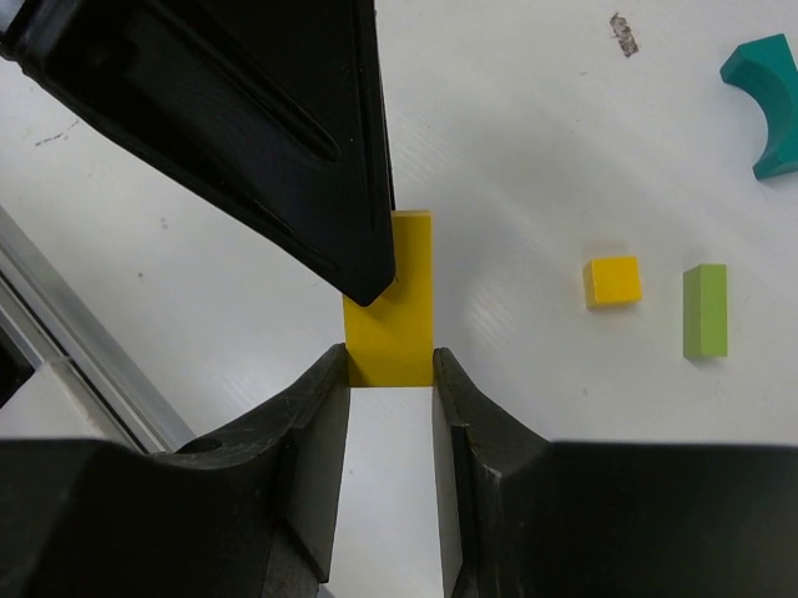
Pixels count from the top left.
How much jaw opening does the lime-green block at [705, 310] require? Answer in centimeters. Just the number.
2.3
What's the distance from my viewpoint to the lime-green block at [705, 310]? Answer in centimeters. Just the number.
26.2
Please give distance of the flat yellow block at [392, 299] from the small yellow cube at [614, 280]. Answer in centimeters. Just the number.
18.1
what is distance between the teal arch at [767, 106] and the lime-green block at [705, 310]
Answer in centimeters. Just the number.
13.6
